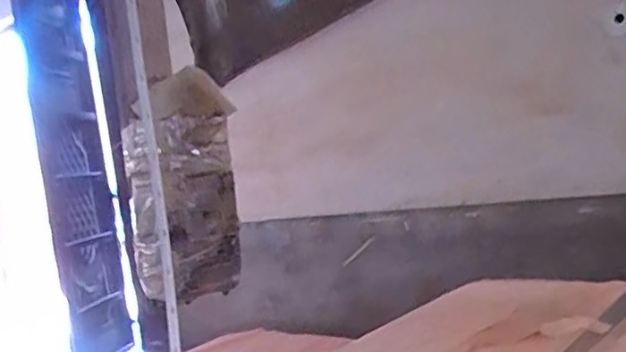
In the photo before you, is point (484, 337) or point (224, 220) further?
point (484, 337)

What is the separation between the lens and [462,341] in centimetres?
190.4

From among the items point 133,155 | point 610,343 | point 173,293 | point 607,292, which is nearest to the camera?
point 173,293

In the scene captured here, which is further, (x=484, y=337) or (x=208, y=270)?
(x=484, y=337)

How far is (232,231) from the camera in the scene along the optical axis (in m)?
0.571

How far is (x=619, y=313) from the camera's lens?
2.070 metres

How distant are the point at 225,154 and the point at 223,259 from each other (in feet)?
0.322

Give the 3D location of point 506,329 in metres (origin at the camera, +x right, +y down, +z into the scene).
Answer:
(0.606, 0.480, 1.999)

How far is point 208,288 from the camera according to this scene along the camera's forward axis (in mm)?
559

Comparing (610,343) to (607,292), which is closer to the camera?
(610,343)

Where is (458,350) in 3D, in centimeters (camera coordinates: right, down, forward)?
(41.9, 50.4, 183.9)

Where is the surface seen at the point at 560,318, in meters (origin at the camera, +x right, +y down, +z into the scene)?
(0.781, 0.450, 2.016)

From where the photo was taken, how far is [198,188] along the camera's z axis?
0.552 metres

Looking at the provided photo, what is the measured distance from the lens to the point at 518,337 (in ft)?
6.260

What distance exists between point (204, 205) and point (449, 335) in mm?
1559

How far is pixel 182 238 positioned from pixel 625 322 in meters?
1.750

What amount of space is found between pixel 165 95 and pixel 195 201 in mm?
130

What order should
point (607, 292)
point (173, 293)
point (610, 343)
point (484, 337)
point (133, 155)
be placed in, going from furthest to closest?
point (607, 292) → point (484, 337) → point (610, 343) → point (133, 155) → point (173, 293)

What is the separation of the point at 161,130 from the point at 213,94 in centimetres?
12.9

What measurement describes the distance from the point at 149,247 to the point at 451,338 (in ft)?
5.056

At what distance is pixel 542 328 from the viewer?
6.353ft

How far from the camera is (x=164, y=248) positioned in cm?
53.3

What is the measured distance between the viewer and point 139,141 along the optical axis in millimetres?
574
